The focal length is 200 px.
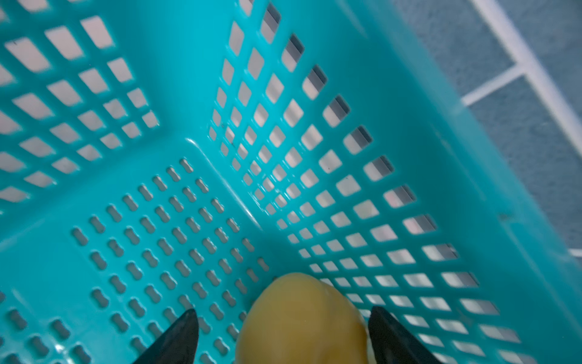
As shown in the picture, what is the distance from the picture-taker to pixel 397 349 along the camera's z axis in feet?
0.23

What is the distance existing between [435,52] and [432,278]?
0.13m

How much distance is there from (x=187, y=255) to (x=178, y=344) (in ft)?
0.18

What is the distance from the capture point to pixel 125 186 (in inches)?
4.64

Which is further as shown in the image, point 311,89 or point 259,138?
point 259,138

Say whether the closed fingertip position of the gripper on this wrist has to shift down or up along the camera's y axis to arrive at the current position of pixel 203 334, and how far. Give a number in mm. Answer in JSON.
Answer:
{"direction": "down", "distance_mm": 21}

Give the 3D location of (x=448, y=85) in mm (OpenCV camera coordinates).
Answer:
(39, -25, 48)

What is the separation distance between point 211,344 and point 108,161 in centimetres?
11.1

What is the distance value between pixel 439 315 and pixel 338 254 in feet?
0.14

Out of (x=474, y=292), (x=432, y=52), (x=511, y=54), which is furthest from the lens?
(x=432, y=52)

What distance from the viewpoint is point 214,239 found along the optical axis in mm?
127

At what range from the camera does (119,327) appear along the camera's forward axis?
0.10 metres

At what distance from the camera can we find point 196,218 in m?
0.13

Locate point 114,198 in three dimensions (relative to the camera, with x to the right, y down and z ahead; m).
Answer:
(-0.095, 0.000, 0.115)

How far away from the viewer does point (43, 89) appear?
0.251 feet

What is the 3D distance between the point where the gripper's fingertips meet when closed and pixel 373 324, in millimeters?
40

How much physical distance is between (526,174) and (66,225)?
27.2cm

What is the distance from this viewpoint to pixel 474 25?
0.11 metres

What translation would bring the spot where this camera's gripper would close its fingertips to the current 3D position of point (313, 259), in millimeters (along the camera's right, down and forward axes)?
(18, -18, 25)

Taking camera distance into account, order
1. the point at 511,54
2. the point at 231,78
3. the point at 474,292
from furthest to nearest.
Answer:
the point at 511,54 > the point at 231,78 > the point at 474,292

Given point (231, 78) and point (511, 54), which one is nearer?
point (231, 78)

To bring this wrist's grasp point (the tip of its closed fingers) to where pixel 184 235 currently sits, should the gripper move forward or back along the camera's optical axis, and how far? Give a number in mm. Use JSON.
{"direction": "forward", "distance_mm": 28}

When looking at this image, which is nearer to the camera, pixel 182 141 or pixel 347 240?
pixel 347 240

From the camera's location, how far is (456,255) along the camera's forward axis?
6.2cm

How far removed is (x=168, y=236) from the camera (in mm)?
120

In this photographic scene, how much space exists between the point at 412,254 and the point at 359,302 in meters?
0.05

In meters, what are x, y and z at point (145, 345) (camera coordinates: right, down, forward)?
(-0.072, 0.071, 0.107)
